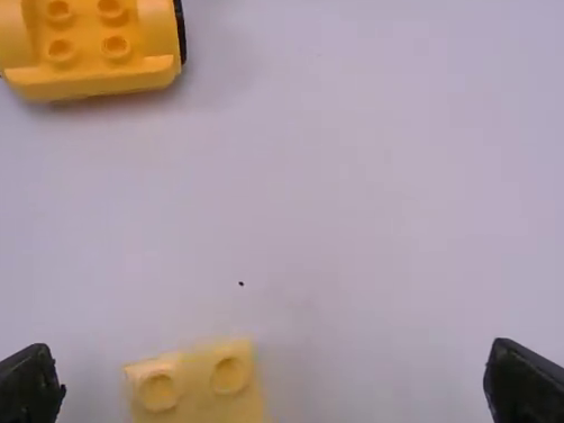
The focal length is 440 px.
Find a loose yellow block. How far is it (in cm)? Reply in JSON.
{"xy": [202, 408], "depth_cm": 10.5}
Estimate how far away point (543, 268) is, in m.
0.15
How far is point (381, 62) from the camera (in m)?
0.18
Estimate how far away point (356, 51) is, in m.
0.18
